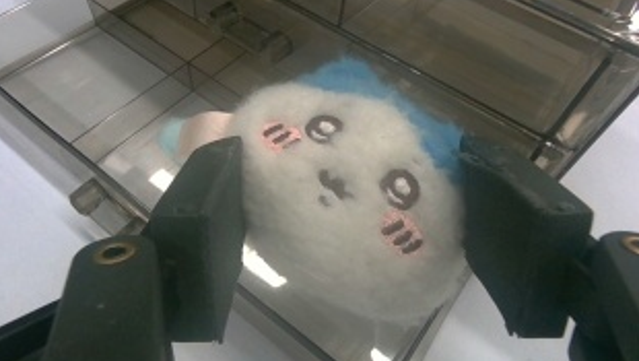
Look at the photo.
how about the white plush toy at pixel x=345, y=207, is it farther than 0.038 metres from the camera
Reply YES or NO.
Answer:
YES.
